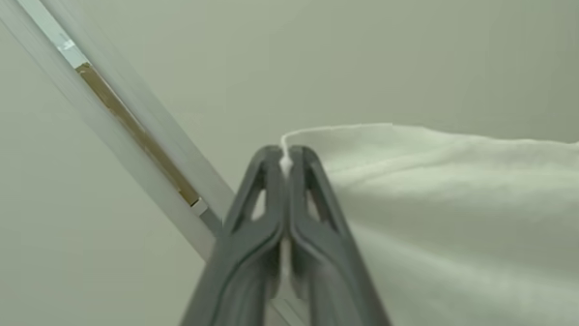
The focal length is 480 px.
Of the two, the surface at <356, 27> and the surface at <164, 7>, which one is farther back? surface at <356, 27>
Depth check: which is nearer the camera, the surface at <475, 32> or the surface at <335, 77>? surface at <335, 77>
Compute the depth of the surface at <390, 26> in camera coordinates. Report lengths in cm. Just the number. 82.6
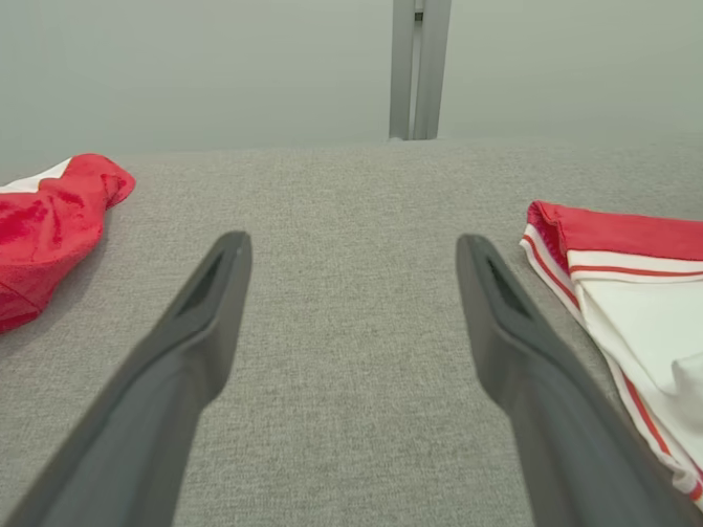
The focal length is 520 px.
Of the two, the surface at <305, 253> and the surface at <413, 469>, which one is farther back? surface at <305, 253>
Depth check: which is nearer the camera, the surface at <66, 293> or the surface at <175, 348>? surface at <175, 348>
Compute the depth of the surface at <690, 226> in camera coordinates. Report lengths in cm. Just the number. 30.1
